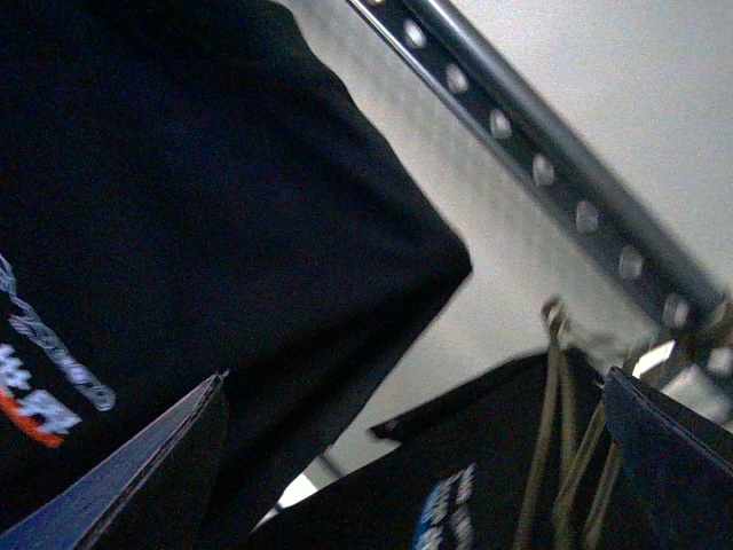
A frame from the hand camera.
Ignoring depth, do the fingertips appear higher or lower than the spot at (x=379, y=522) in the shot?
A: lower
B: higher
B

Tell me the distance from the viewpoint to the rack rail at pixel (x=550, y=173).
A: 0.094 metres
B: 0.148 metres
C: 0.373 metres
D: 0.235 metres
C

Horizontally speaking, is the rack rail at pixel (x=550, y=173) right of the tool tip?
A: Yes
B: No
A

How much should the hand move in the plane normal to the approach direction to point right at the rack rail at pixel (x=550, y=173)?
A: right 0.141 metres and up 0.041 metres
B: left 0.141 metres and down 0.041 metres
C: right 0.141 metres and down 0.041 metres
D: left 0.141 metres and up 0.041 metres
C

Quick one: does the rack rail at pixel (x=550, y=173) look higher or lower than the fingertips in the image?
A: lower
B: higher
B

